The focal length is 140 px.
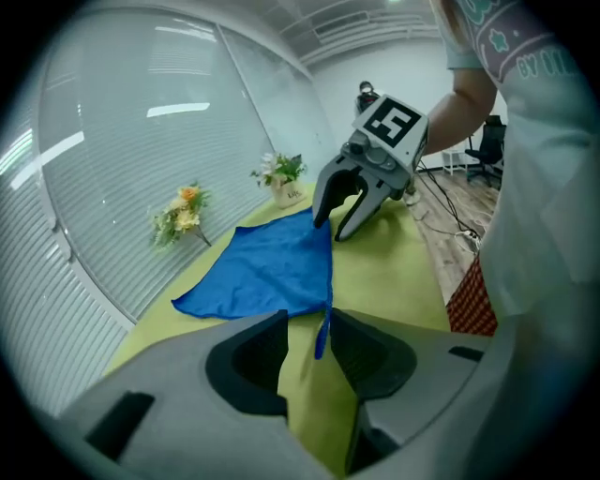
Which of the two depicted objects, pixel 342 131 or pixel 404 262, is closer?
pixel 404 262

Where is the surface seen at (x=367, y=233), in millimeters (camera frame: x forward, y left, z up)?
(195, -92, 9)

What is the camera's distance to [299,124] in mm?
1215

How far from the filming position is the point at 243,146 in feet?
2.096

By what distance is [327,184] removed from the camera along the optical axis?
0.652 ft

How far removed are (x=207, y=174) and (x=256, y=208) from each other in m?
0.282

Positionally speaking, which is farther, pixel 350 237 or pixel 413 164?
pixel 350 237

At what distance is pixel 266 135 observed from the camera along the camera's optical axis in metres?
0.790

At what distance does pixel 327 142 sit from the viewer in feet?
6.170

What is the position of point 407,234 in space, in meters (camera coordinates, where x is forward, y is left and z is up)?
(0.159, -0.132, 0.006)

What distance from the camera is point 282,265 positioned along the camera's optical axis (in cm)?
19.4

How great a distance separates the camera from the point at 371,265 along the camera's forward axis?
0.147 meters

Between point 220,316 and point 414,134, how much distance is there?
31.6cm

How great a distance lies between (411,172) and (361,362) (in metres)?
0.202

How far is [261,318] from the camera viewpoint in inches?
3.53

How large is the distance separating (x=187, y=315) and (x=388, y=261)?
324 mm

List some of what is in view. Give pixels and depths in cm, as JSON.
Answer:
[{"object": "towel", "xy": [262, 266], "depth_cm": 20.8}]
